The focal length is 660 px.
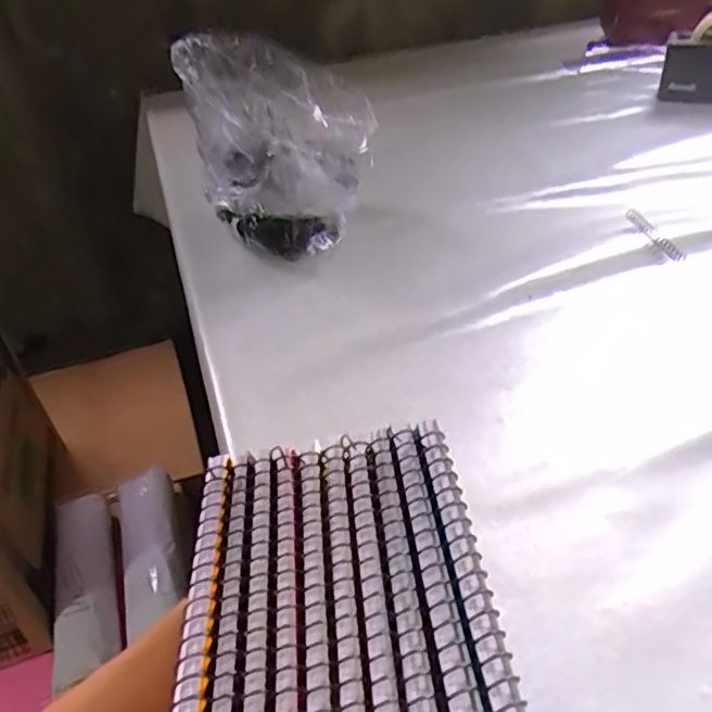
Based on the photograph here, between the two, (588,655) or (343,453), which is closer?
(343,453)

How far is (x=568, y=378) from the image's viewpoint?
1.867 feet

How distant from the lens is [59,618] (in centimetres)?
78.5

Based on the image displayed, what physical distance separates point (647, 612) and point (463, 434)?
17.3 cm

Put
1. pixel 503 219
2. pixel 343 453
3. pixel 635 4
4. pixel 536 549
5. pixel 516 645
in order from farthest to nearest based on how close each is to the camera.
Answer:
pixel 635 4, pixel 503 219, pixel 536 549, pixel 516 645, pixel 343 453

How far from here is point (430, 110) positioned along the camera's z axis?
4.068ft

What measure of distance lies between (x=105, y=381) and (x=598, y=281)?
82.1 centimetres

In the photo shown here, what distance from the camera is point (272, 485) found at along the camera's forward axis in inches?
9.38

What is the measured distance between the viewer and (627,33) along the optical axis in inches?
51.01

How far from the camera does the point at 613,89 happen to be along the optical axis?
123.9 cm

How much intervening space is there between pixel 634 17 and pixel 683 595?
1230 mm

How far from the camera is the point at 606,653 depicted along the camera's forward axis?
0.38 m

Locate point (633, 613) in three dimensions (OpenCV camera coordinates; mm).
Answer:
(166, 155, 398)

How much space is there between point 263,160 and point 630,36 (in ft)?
3.10

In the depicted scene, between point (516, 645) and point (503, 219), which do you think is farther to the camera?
point (503, 219)

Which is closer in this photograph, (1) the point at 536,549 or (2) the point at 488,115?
(1) the point at 536,549

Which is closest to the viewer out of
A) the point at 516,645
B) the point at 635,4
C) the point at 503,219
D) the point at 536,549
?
the point at 516,645

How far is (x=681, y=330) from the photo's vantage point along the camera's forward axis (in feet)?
1.99

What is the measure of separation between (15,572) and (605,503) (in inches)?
25.98

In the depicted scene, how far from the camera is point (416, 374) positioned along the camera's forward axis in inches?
22.50

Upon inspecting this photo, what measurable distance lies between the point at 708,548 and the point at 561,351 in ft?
0.71

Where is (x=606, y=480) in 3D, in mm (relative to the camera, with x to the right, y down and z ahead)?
(182, 91, 483)

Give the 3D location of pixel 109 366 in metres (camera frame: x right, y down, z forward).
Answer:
(-0.448, 0.019, 1.204)
